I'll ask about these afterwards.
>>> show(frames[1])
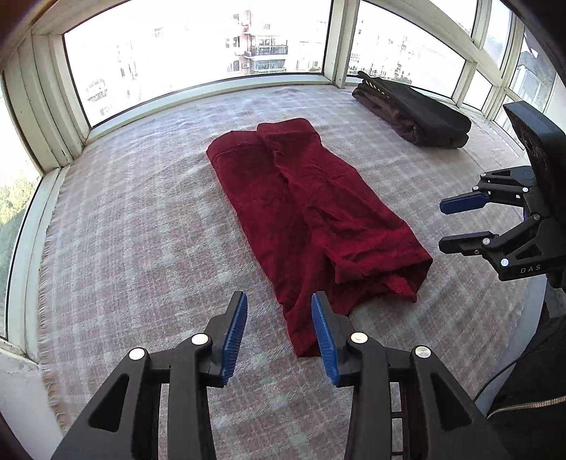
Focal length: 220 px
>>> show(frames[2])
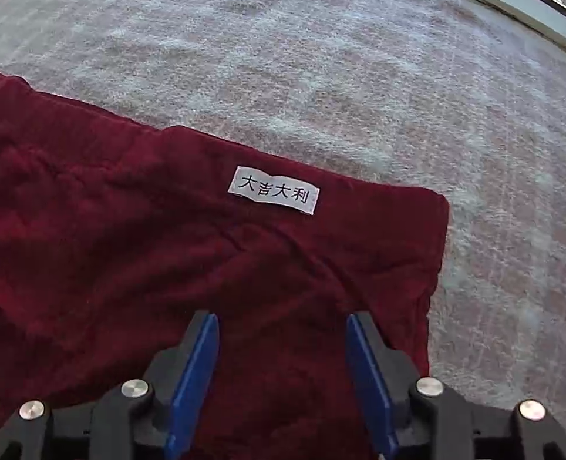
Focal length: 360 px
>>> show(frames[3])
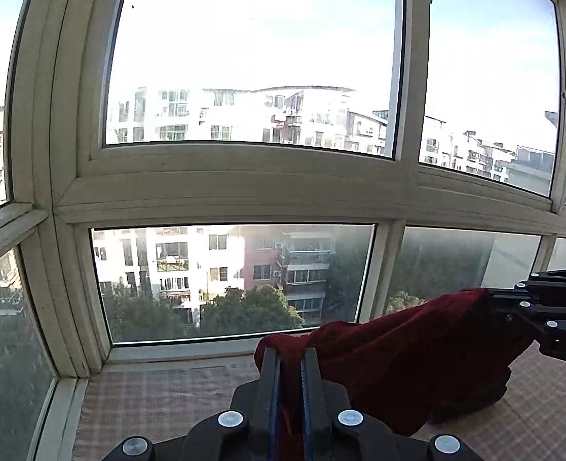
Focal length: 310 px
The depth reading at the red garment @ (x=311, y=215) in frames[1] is 20cm.
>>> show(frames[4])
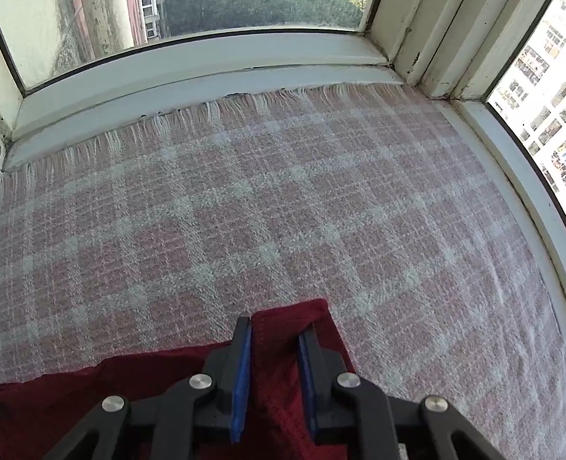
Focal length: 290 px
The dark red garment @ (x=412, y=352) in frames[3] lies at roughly 14cm from the camera.
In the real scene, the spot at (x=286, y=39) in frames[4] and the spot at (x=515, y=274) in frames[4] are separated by 29cm, point to point.
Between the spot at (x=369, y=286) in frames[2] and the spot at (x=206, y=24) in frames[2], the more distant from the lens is the spot at (x=206, y=24) in frames[2].
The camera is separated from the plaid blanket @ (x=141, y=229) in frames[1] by 21cm.
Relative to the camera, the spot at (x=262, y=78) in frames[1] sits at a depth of 43cm.
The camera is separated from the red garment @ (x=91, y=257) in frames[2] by 13cm.
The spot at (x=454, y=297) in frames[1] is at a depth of 18cm.
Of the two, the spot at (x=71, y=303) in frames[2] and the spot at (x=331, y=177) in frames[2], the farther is the spot at (x=331, y=177) in frames[2].
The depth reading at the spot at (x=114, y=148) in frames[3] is 47cm.
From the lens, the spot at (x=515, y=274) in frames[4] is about 19cm away.
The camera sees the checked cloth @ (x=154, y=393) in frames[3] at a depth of 53cm.
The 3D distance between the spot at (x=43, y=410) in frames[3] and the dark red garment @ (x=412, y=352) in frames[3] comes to 62cm.
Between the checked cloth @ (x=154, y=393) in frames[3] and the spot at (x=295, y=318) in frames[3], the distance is 38cm.
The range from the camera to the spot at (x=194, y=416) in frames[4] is 6cm.
